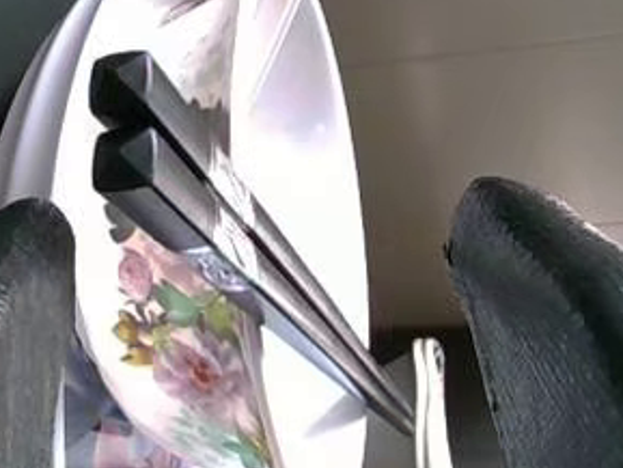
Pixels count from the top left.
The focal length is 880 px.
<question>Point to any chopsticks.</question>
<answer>(231,236)</answer>
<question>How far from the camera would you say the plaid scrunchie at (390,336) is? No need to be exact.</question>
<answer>No plaid scrunchie in view.</answer>
